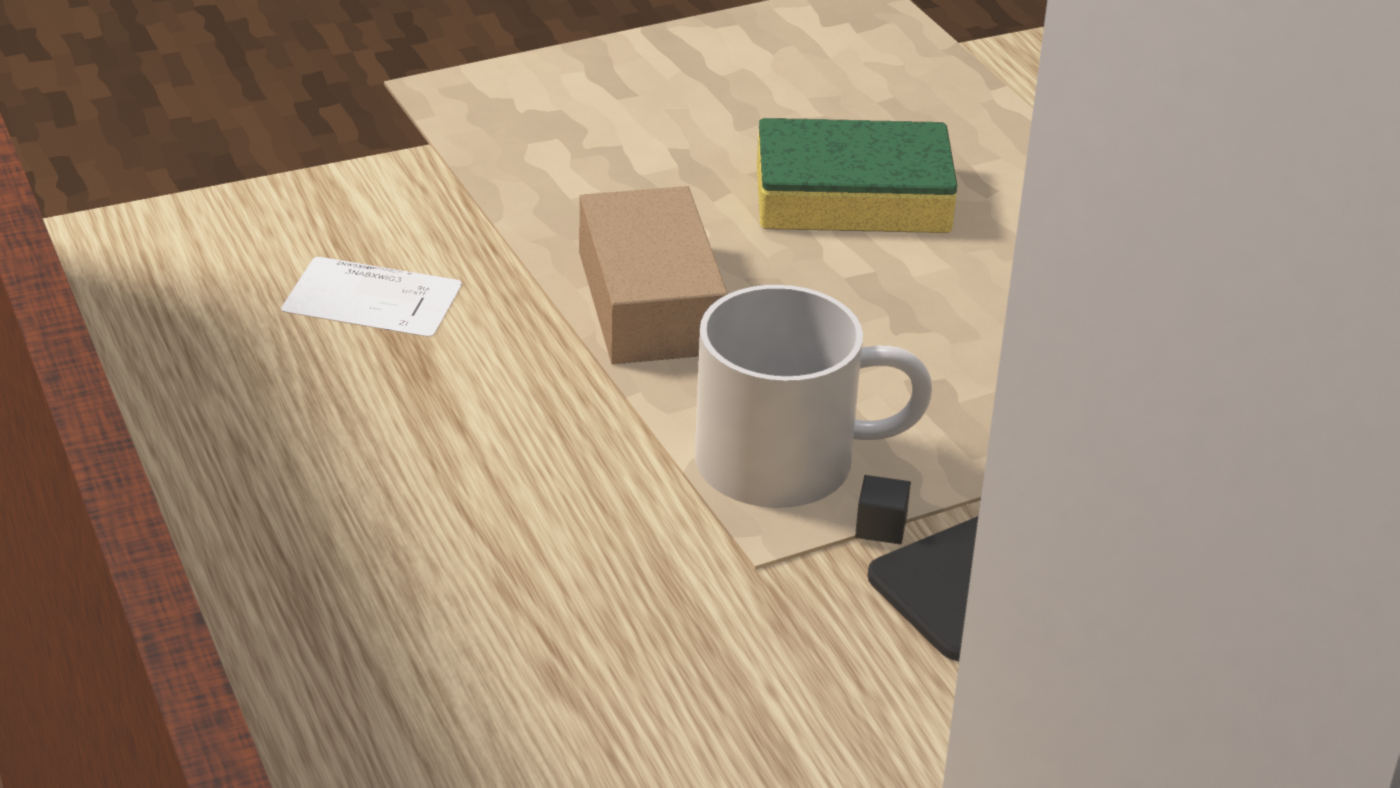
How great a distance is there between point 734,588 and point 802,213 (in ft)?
1.000

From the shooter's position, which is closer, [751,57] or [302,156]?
[751,57]

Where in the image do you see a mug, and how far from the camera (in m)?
[788, 416], 1.179 m

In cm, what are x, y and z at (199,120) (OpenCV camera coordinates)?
(-54.4, -29.7, 269.6)

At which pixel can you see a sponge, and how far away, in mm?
[855, 175], 1397 mm

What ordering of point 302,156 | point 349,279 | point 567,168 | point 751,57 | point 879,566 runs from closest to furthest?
1. point 879,566
2. point 349,279
3. point 567,168
4. point 751,57
5. point 302,156

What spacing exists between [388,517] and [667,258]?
0.714 feet

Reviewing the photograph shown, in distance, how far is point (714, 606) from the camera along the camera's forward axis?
45.59 inches

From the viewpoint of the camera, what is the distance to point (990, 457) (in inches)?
34.83

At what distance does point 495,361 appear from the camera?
1.304 meters

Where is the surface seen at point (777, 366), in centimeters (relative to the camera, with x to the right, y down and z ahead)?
(3.9, -1.4, 125.4)

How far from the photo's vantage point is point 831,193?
139.4cm

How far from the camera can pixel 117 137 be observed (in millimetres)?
2662

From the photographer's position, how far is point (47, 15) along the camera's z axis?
9.411 ft

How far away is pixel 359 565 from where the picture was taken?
3.846 feet

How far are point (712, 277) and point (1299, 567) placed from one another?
62.6 centimetres

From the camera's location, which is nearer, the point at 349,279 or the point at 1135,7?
the point at 1135,7

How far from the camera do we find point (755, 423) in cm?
118.3

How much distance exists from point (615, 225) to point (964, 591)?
0.304m
